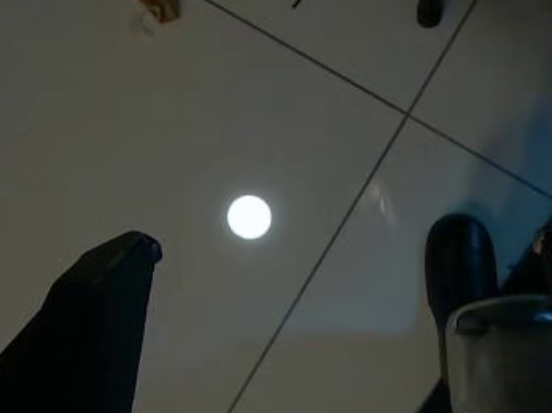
Operator: Please identify which of the spot at column 142, row 286 and the spot at column 342, row 123 is nearest the camera.
Robot: The spot at column 142, row 286
Operator: For the log: distance between the spot at column 123, row 59 and the spot at column 142, row 286?
Robot: 622 millimetres
Operator: So how far away from us is the spot at column 115, row 275 in this picture?
Robot: 92 millimetres
Operator: Find the real distance, not the image one, between the spot at column 115, row 275 and the spot at column 206, row 208.
Robot: 618 millimetres
Operator: How far is it from the spot at column 177, row 127 over to the spot at column 350, row 251?
Robot: 227 millimetres
Operator: Distance of the spot at column 123, row 59 from the lens?
Robot: 685 millimetres
Operator: From where this photo was taken, how far away is the spot at column 206, row 208?
Robot: 707 millimetres
